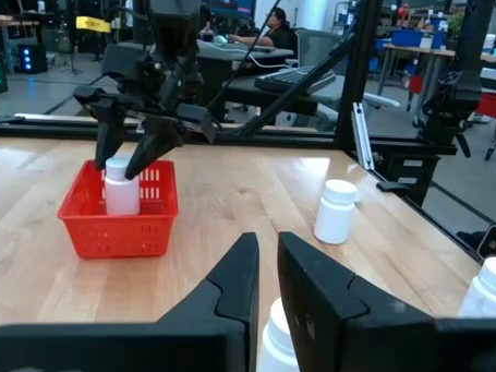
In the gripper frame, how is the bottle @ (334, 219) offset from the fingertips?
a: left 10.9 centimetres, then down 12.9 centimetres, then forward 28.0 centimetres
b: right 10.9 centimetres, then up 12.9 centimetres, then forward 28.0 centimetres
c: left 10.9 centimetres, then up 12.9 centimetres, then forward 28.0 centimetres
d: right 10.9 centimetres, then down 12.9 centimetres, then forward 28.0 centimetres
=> d
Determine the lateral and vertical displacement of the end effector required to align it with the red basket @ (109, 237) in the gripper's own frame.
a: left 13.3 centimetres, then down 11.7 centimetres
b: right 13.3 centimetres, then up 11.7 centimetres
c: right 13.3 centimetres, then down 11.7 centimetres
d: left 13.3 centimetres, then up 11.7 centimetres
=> a
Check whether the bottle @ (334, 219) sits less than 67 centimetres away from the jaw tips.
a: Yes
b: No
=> a
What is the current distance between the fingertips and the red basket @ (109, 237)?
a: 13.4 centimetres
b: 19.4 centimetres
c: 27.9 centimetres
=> c
